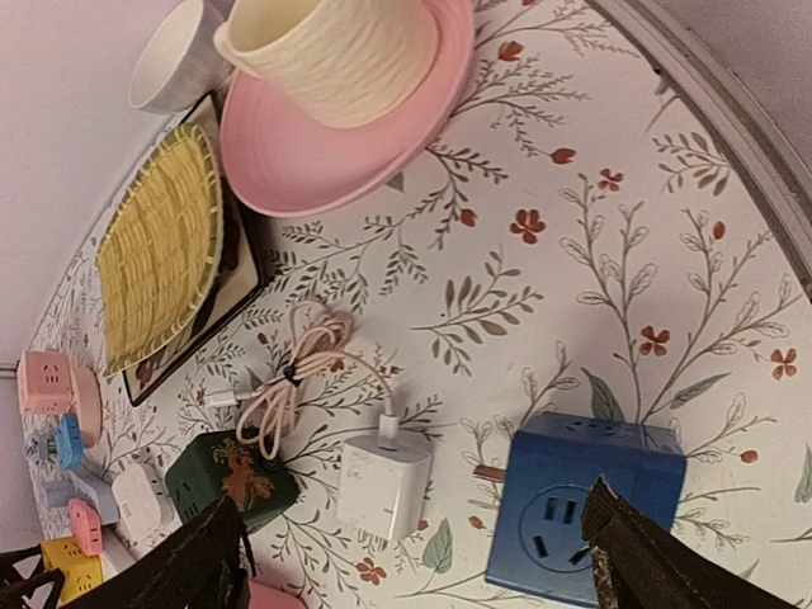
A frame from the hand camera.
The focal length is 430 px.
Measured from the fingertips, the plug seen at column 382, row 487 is 102 mm away.
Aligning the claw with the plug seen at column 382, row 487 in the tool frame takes 13 mm to the left and 71 mm down.
